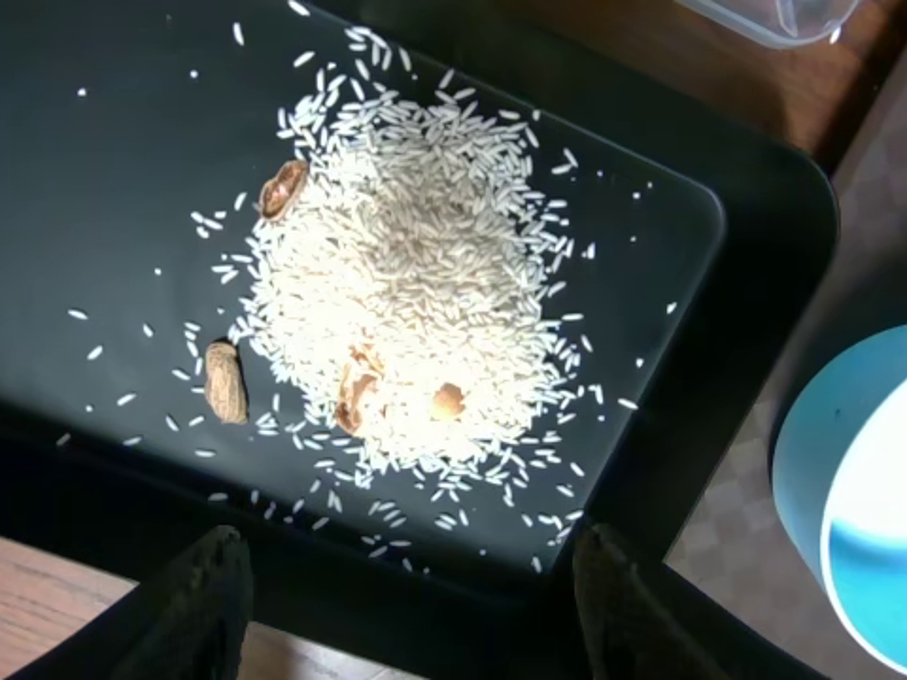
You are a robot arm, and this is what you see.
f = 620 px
Query: Checking alignment with the black tray at (x=112, y=512): does the arm go left or right?
Result: left
Query: Is the target, the light blue bowl at (x=892, y=437), left or right of where the fingers are?
Result: right
Query: If we only count the gripper's forward direction, how far is the black tray at (x=112, y=512) from the fingertips?
Result: 8.3 cm
Query: Teleop check — nudging the hand 20 cm forward, would it still be short of the light blue bowl at (x=892, y=437)? Answer yes or no.
Result: no
